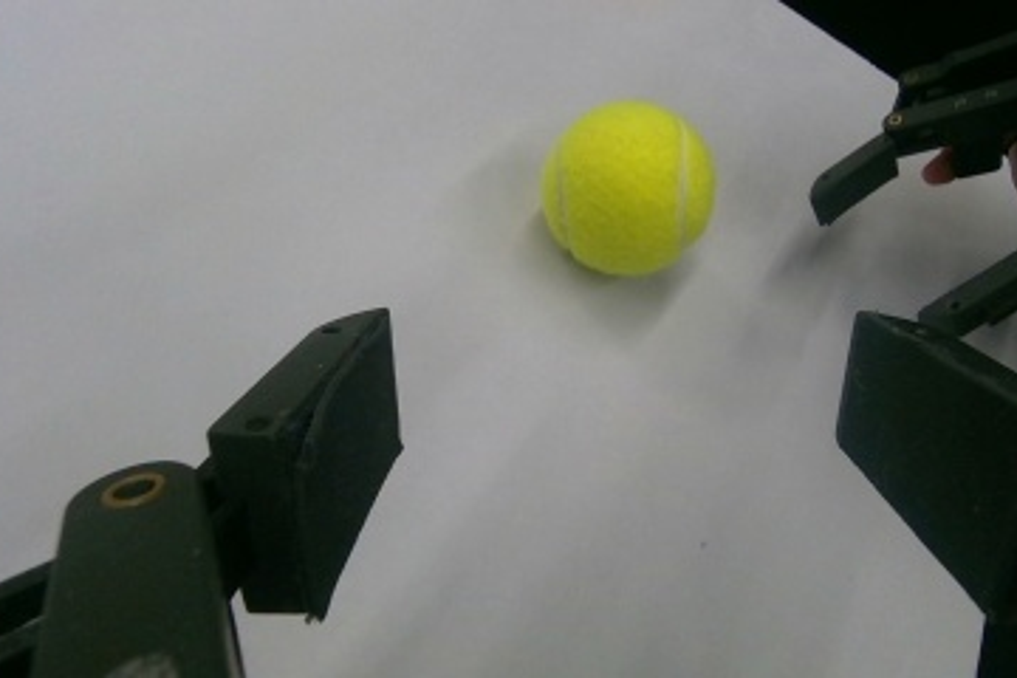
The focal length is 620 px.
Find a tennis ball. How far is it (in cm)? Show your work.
Pixel: (628, 173)
Endpoints: (568, 248), (688, 128)
Size in the image = √((688 − 568)² + (248 − 128)²) = 170 px
Actual size ≈ 6.0 cm
Depth = focal length × actual size ÷ size in the image = 620 × 6.0 ÷ 170 = 21.9 cm
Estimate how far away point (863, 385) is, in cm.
9.9
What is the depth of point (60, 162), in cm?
21.3
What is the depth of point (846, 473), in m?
0.252
